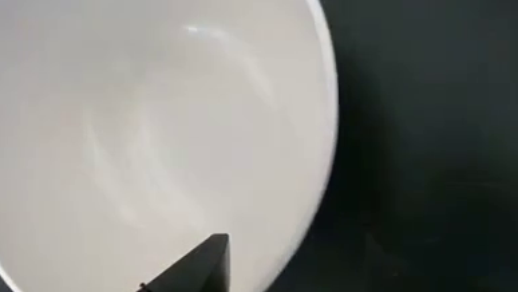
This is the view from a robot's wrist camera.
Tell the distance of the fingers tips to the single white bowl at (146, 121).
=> 4.7 inches.
